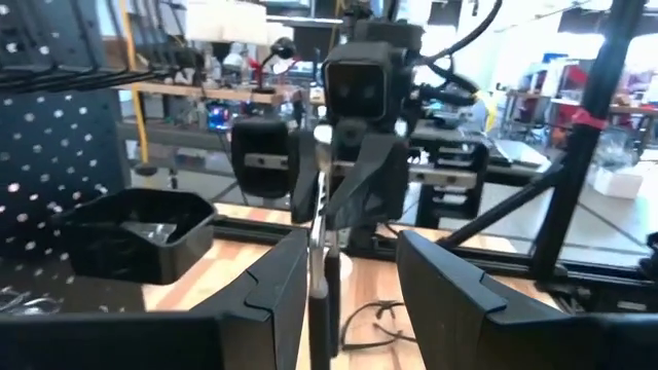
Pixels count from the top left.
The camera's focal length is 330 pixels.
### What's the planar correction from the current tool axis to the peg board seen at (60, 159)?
Move 0.252 meters to the left and 0.021 meters down.

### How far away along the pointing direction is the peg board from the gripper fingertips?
About 0.186 meters along the axis.

